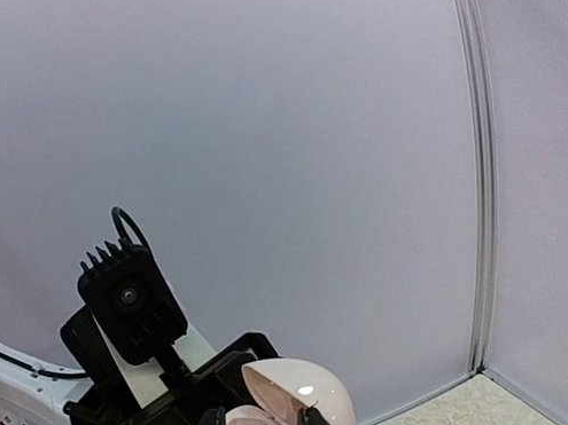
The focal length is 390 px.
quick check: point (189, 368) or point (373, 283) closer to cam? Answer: Point (189, 368)
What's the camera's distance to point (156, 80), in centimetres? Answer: Around 49.4 cm
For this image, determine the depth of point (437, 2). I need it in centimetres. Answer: Around 62.6 cm
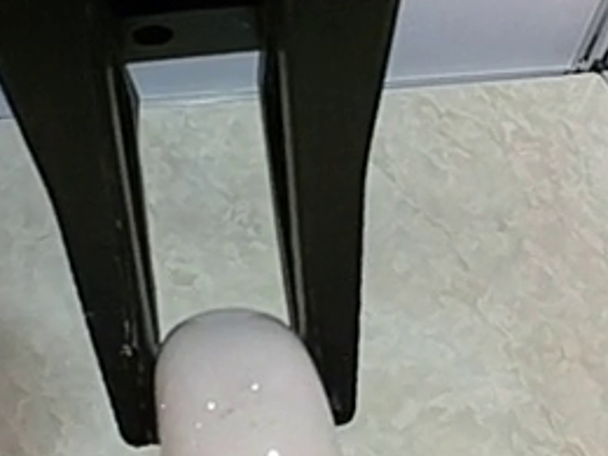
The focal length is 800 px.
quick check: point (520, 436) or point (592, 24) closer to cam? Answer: Point (520, 436)
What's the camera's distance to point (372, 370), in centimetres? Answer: Around 55.6 cm
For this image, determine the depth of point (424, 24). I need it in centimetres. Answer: Around 75.0 cm
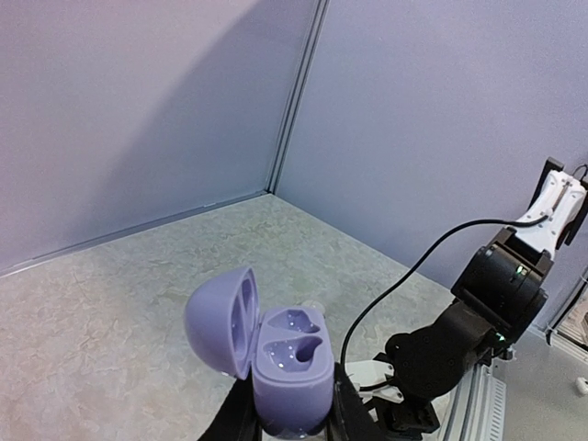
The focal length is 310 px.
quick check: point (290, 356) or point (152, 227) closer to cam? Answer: Point (290, 356)
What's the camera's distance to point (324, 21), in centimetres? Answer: Around 84.7 cm
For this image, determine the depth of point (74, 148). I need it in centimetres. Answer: Around 47.0 cm
